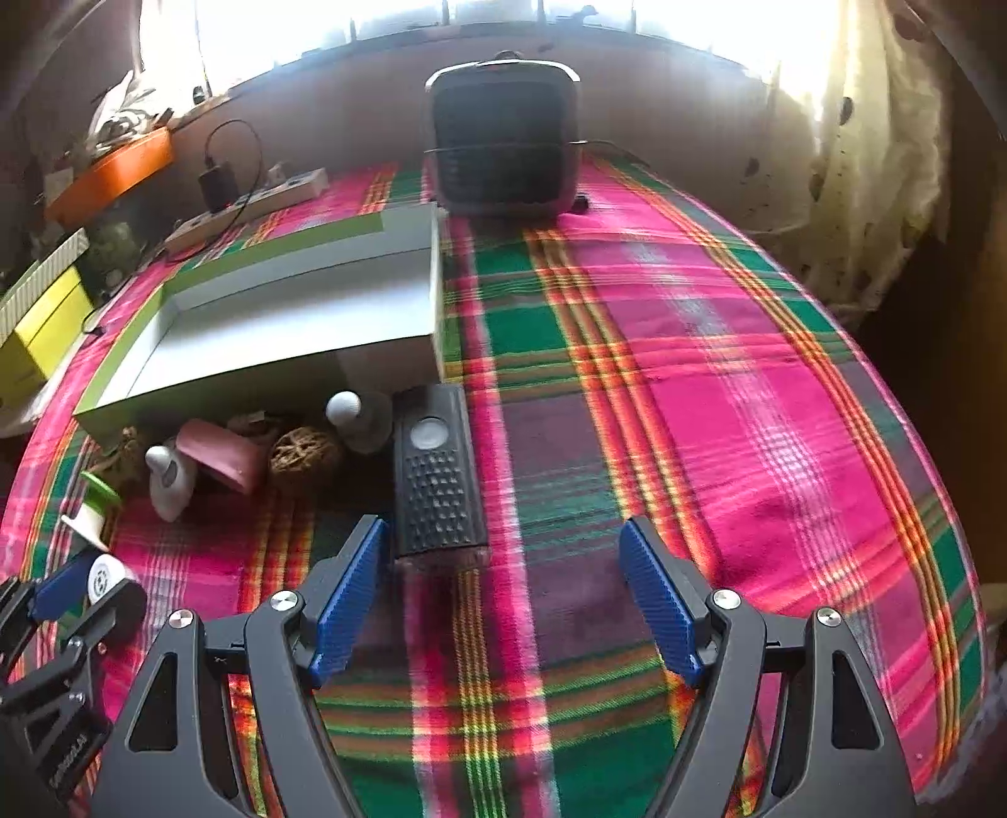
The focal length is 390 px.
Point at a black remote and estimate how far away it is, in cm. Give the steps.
Position in the image: (436, 472)
Endpoints: (394, 473), (475, 462)
Size in the image = √((475 − 394)² + (473 − 462)²) = 82 px
Physical size ≈ 2.6 cm
Depth = focal length × physical size / size in the image = 390 × 2.6 / 82 = 12.4 cm
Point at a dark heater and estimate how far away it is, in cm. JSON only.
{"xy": [504, 145], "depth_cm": 22.7}
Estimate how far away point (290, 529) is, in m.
0.128
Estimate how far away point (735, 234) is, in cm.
28.1
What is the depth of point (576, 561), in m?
0.119
